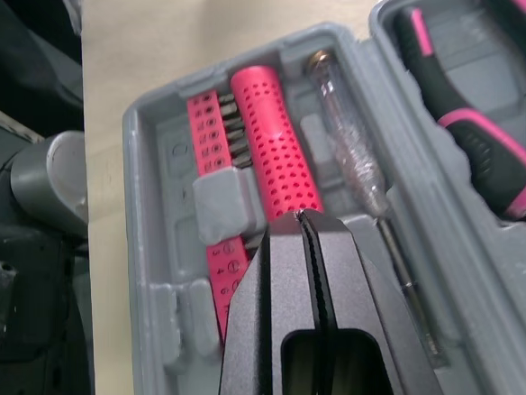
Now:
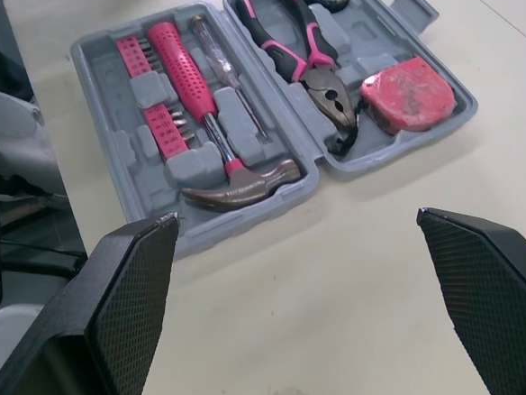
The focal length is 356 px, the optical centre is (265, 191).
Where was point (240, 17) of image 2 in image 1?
[402, 53]
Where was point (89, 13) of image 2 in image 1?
[170, 43]
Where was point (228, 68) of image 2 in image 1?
[367, 173]
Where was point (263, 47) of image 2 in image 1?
[445, 122]
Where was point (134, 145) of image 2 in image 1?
[185, 313]
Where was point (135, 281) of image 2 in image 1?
on the gripper
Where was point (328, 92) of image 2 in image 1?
out of view
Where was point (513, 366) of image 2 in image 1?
on the gripper
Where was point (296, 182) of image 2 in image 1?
out of view
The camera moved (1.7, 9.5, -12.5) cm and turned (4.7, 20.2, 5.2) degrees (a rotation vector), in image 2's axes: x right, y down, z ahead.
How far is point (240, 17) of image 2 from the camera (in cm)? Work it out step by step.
In image 1: (402, 53)
Lens distortion: small
With the camera's turn undone = (402, 53) rotated by (-4.7, -20.2, -5.2) degrees = (258, 88)
Parallax in y = 88 − 17 = 71 px
Pixels from centre = 88 − 191 = -103 px
Depth = (focal length × move down − pixels from centre × move ahead) / parallax = (356 × 9.5 − (-103) × (-12.5)) / 71 = (3382 − 1287.5) / 71 = 2094.5 / 71 = 29.5 cm
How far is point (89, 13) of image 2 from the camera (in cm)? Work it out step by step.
In image 1: (170, 43)
Lens distortion: small
With the camera's turn undone = (170, 43) rotated by (-4.7, -20.2, -5.2) degrees = (6, 69)
Parallax in x = 6 − 89 = -83 px
Pixels from centre = 6 − 265 = -259 px
Depth = (focal length × move right − pixels from centre × move ahead) / parallax = (356 × 1.7 − (-259) × (-12.5)) / (-83) = (605.2 − 3237.5) / (-83) = -2632.3 / (-83) = 31.7 cm
